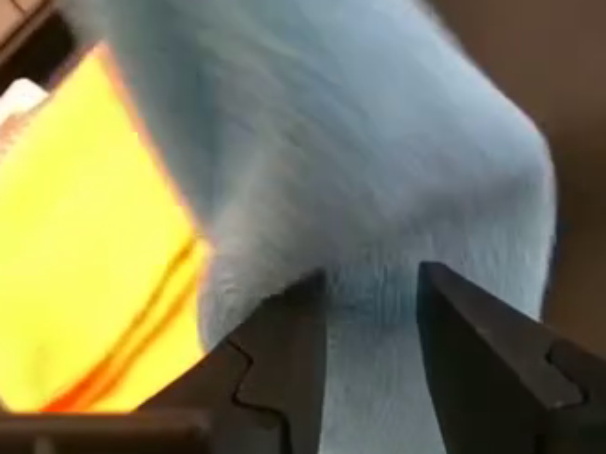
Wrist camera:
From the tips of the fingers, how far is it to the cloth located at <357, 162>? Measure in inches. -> 1.0 in
